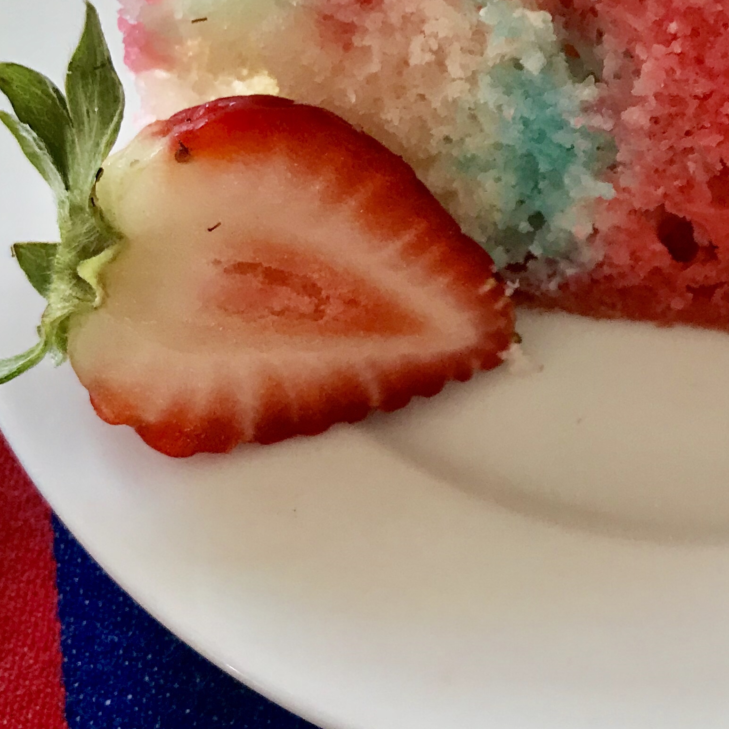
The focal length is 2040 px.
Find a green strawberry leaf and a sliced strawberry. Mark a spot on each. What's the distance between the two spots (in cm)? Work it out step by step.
Green strawberry leaf: pixel (72, 181), depth ≈ 18.2 cm
Sliced strawberry: pixel (278, 281), depth ≈ 18.5 cm
Gap across the image ≈ 2.0 cm
Depth gap = 18.5 - 18.2 = 0.3 cm
Straight-line distance = √(gap across the image² + depth gap²) = √(2.0² + 0.3²) = 2.0 cm
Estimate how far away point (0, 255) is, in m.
0.194
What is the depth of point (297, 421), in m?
0.186
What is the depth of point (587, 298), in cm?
20.4
